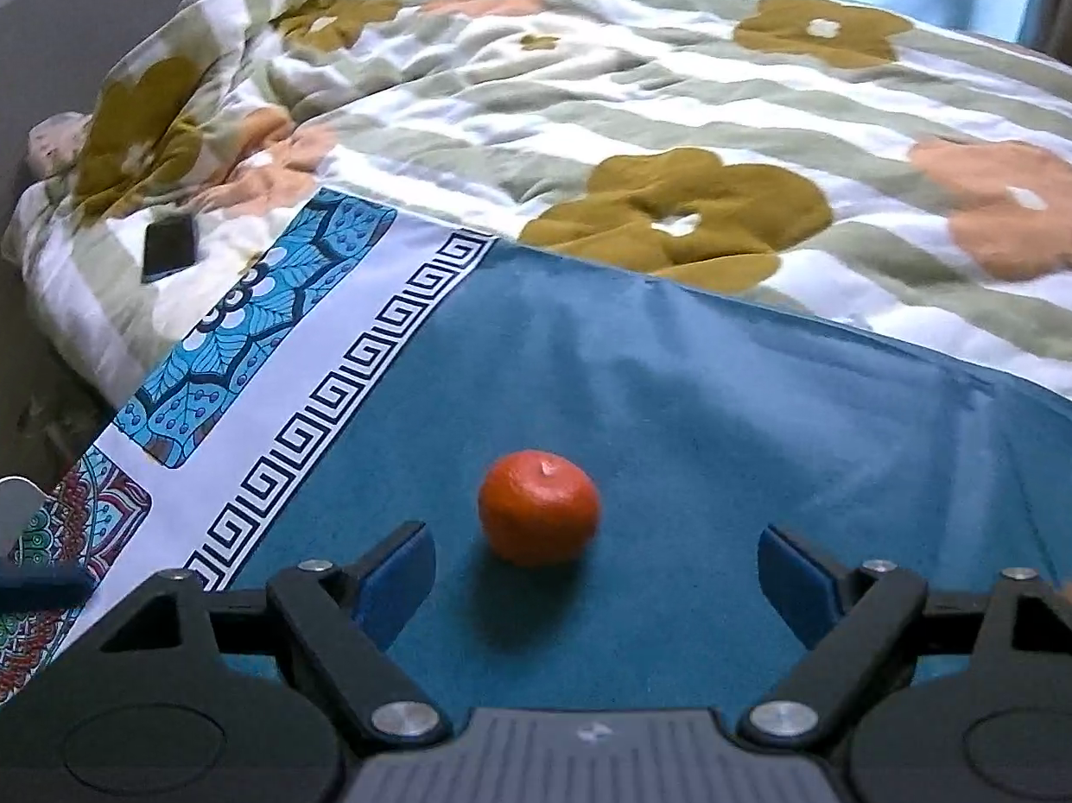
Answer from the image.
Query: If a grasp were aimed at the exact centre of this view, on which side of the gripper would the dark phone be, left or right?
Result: Left
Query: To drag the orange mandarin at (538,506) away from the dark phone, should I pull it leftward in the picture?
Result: No
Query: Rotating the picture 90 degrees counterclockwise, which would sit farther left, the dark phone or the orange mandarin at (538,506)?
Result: The dark phone
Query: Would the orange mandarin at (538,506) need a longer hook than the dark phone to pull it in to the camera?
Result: No
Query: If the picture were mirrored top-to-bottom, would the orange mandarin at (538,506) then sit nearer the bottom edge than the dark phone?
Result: No
